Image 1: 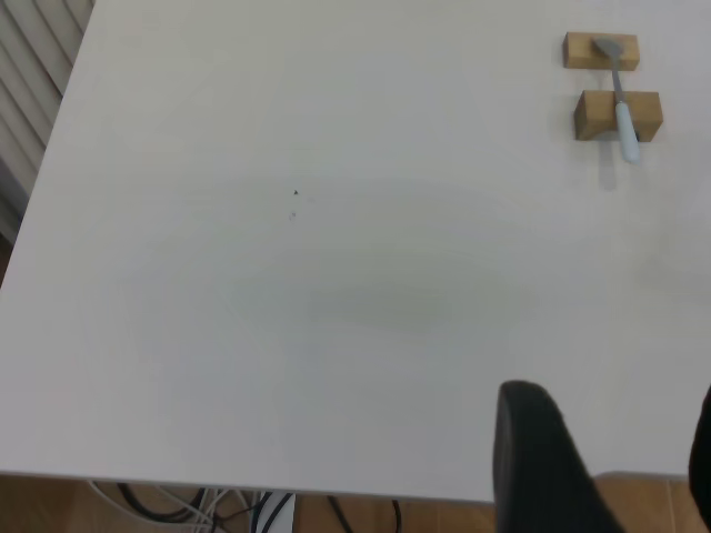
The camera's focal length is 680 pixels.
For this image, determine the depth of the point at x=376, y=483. 45.1 centimeters
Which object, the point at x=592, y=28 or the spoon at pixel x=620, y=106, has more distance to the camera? the point at x=592, y=28
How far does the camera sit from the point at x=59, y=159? 57.1 centimeters
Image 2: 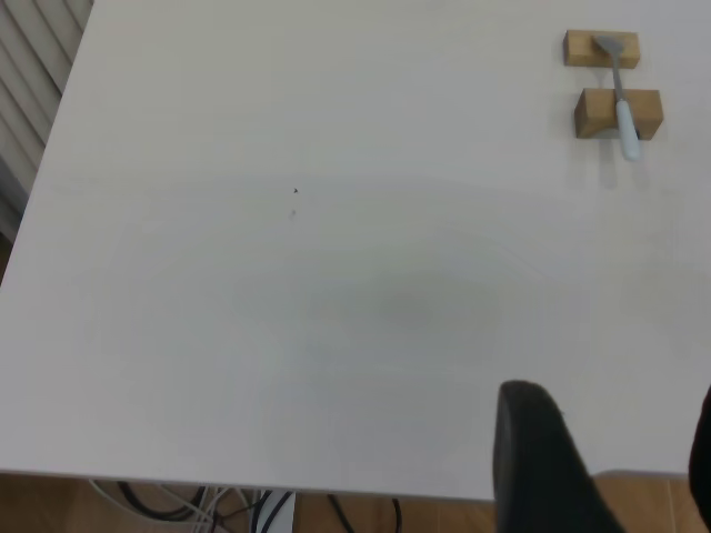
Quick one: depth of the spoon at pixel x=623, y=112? 53.6 centimeters
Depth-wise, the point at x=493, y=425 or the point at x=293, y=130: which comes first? the point at x=493, y=425
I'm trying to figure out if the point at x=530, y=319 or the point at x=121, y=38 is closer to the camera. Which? the point at x=530, y=319
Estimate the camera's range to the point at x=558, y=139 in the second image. 57.4 centimeters
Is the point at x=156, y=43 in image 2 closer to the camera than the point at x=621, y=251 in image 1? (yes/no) no
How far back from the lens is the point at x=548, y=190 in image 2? 55.1 centimeters
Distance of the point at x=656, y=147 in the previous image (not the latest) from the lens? 57.1 centimeters
